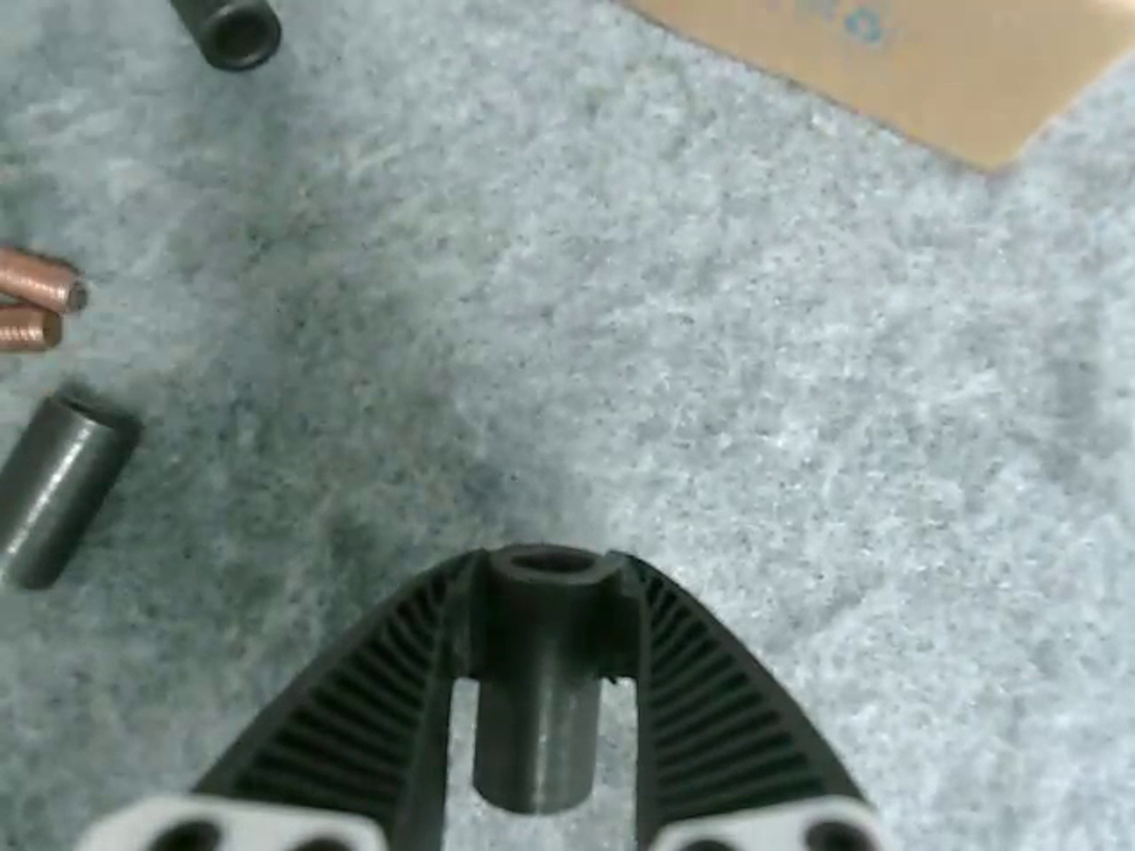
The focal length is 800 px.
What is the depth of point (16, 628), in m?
0.155
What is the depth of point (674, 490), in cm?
15.8
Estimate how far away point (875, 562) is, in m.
0.155
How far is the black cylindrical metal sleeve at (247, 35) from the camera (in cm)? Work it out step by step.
Actual size ≈ 1.7 cm
Edge pixels: (194, 35), (281, 35)
Size in the image = 281 - 194 = 87 px
Distance from the camera = focal length * actual size / size in the image = 800 * 1.7 / 87 = 15.6 cm
